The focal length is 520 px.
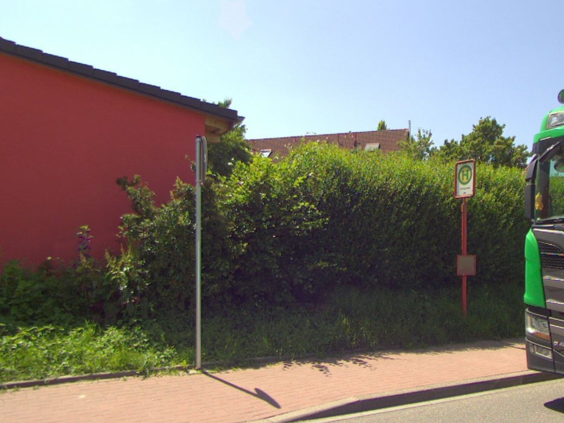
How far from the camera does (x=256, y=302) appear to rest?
320 inches

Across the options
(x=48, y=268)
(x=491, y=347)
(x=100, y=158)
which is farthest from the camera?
(x=100, y=158)

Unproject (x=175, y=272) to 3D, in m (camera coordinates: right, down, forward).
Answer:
(-1.50, 0.84, 7.52)

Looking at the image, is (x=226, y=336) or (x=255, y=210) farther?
(x=255, y=210)

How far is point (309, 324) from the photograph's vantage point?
7766 millimetres

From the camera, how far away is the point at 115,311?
24.7ft

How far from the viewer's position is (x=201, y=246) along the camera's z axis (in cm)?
756

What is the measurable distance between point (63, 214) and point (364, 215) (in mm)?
4937

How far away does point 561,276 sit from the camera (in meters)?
5.62

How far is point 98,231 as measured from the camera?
895 cm

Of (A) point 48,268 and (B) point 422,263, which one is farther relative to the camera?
(B) point 422,263

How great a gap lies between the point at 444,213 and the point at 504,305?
2000mm

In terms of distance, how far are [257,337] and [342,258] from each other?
89.5 inches

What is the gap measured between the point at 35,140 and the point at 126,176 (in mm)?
1476

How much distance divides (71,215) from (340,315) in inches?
182

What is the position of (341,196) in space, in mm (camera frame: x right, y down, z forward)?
(1019, -233, 8866)

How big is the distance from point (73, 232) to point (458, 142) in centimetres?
3395

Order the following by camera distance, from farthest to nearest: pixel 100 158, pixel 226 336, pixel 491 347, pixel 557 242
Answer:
pixel 100 158, pixel 491 347, pixel 226 336, pixel 557 242

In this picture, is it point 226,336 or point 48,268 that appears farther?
point 48,268

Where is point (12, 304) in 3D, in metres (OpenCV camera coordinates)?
(-3.47, 1.16, 6.91)

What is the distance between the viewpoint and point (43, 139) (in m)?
8.65

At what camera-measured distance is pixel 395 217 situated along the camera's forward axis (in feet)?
30.0

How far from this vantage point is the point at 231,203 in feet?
27.5
